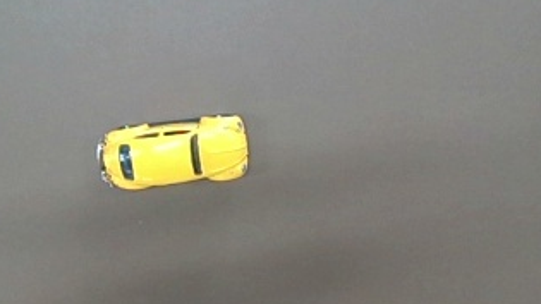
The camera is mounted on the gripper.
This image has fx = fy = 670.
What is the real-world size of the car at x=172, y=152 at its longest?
10.8 centimetres.
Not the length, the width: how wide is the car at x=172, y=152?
4.5 centimetres.
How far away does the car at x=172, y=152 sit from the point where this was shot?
46.7 centimetres.
